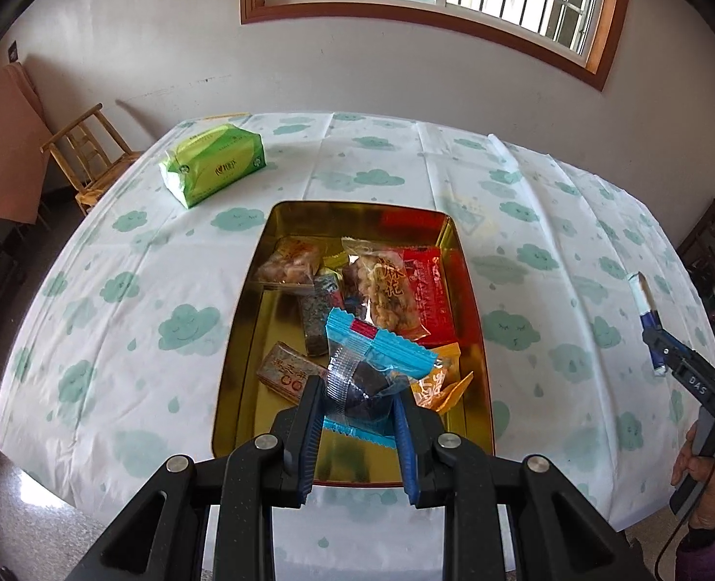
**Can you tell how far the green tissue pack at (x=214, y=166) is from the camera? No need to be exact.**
Somewhere near 34 centimetres.

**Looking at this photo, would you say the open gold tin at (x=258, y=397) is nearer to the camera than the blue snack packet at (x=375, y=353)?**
Nope.

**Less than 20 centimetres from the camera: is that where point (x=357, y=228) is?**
Nope.

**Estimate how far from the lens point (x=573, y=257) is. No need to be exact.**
34 centimetres, roughly.

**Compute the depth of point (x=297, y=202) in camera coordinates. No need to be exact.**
It's roughly 28 centimetres from the lens.

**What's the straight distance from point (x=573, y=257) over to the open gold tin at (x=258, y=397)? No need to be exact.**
Around 43 centimetres, point to point.

